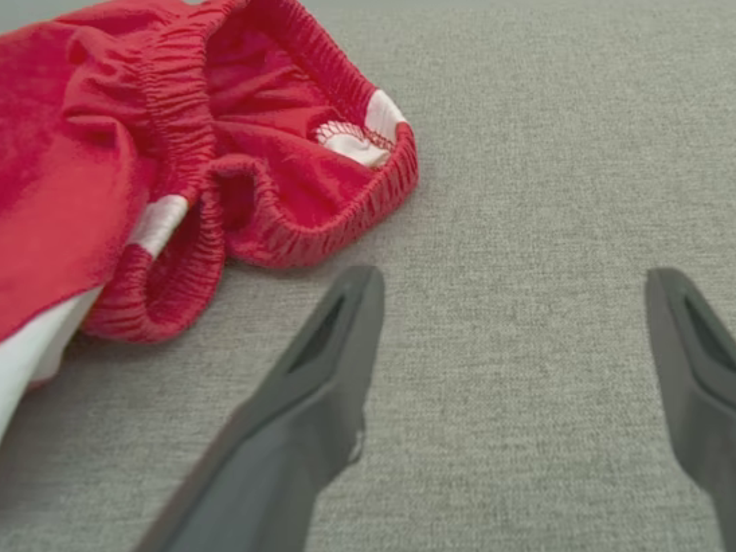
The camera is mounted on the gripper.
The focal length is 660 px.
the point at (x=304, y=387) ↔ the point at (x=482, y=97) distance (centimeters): 21.8
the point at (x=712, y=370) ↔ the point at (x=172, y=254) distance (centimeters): 15.9
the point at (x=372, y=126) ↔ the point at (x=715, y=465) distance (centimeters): 18.3
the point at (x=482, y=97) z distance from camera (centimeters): 27.6
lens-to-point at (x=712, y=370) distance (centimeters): 7.8
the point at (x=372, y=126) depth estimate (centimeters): 23.7
